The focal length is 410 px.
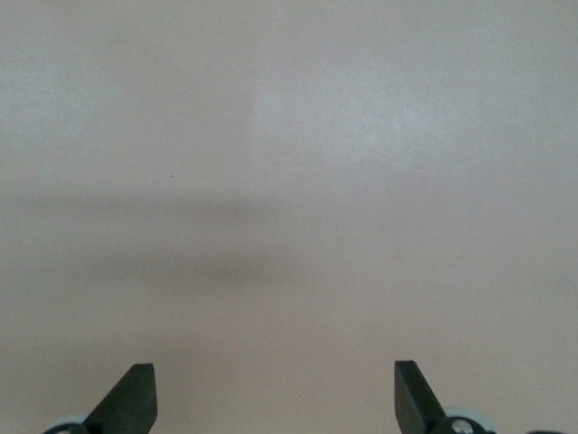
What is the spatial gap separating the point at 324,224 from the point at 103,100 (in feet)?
1.156

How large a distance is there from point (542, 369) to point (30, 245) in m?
0.792

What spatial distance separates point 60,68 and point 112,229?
23.0 cm

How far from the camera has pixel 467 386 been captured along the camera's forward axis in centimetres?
61.5

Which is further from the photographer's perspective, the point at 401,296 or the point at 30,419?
the point at 30,419

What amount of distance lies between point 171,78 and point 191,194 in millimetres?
161

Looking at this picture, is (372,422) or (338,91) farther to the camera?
(372,422)

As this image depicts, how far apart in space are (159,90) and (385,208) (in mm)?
353

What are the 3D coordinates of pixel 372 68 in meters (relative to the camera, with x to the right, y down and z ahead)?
(0.114, -0.201, 0.545)

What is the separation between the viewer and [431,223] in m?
0.577

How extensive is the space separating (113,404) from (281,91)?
0.491 metres

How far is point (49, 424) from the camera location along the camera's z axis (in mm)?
646

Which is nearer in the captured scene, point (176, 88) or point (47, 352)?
point (176, 88)

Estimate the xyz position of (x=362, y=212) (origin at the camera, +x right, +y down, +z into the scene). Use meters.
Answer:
(0.105, -0.007, 0.578)

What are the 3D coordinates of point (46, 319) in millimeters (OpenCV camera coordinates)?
(-364, 154, 618)

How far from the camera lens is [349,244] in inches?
23.06

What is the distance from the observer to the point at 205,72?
555 millimetres

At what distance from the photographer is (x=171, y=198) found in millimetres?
584

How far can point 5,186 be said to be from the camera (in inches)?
23.16

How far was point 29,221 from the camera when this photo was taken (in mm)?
596

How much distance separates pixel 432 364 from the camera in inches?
24.05
